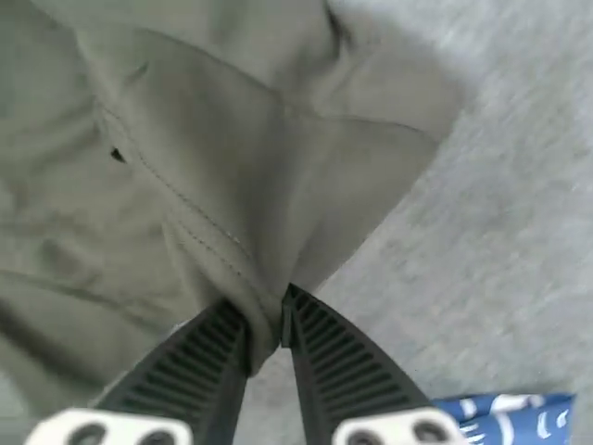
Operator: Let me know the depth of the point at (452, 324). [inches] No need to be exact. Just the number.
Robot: 10
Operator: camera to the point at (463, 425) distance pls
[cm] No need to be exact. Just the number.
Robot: 27
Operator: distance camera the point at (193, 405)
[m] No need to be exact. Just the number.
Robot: 0.08
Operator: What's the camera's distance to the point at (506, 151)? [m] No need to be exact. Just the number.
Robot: 0.23
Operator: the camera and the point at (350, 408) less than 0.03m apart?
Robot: no
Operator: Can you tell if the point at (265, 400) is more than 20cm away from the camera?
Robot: yes
